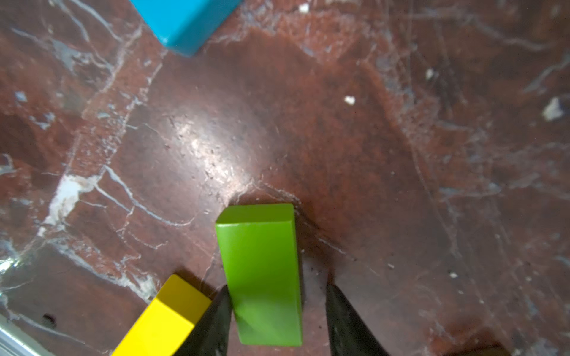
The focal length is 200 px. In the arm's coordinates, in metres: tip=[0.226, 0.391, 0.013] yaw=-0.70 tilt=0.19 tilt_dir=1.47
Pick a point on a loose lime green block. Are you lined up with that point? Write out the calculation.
Loose lime green block: at (260, 271)
Going straight down, the gripper lands at: (279, 293)
Gap right in the picture ≈ -0.006 m
Gap up in the picture ≈ 0.021 m
Picture right, in the arm's axes = (cos(yaw), sin(yaw)) = (cos(-0.70), sin(-0.70)) = (0.765, -0.644)
Picture up, in the arm's axes = (-sin(yaw), cos(yaw)) = (0.644, 0.765)
Move = gap right × picture right + gap up × picture up = -0.006 × (0.765, -0.644) + 0.021 × (0.644, 0.765) = (0.009, 0.020) m
New position = tip + move = (0.226, 0.391) + (0.009, 0.020) = (0.235, 0.411) m
Distance to move = √(0.009² + 0.020²) = 0.022 m
Lined up (within 0.02 m)? 0.022 ≥ 0.02, so no
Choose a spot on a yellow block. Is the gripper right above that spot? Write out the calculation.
Yellow block: at (166, 317)
Going straight down, the gripper lands at: (279, 293)
Gap right in the picture ≈ -0.051 m
Gap up in the picture ≈ -0.009 m
Picture right, in the arm's axes = (cos(yaw), sin(yaw)) = (cos(-0.70), sin(-0.70)) = (0.765, -0.644)
Picture up, in the arm's axes = (-sin(yaw), cos(yaw)) = (0.644, 0.765)
Move = gap right × picture right + gap up × picture up = -0.051 × (0.765, -0.644) + (-0.009) × (0.644, 0.765) = (-0.045, 0.026) m
New position = tip + move = (0.226, 0.391) + (-0.045, 0.026) = (0.181, 0.417) m
Distance to move = √((-0.045)² + 0.026²) = 0.052 m
Lined up (within 0.02 m)? 0.052 ≥ 0.02, so no
